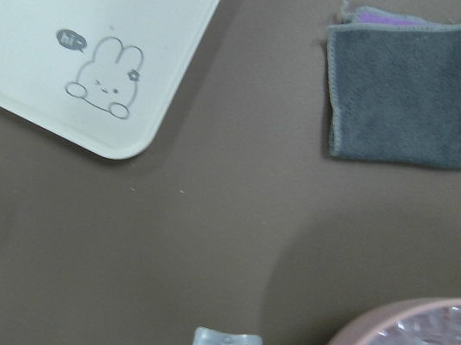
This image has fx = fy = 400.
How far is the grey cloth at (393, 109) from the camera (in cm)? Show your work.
Actual size ~ 13.0 cm
Edge pixels: (393, 14), (393, 162)
Size in the image = 162 - 14 = 148 px
Depth = focal length * actual size / size in the image = 400 * 13.0 / 148 = 35.1 cm
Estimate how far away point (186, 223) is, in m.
0.34
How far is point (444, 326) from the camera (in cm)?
26.8
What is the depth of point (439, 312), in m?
0.26
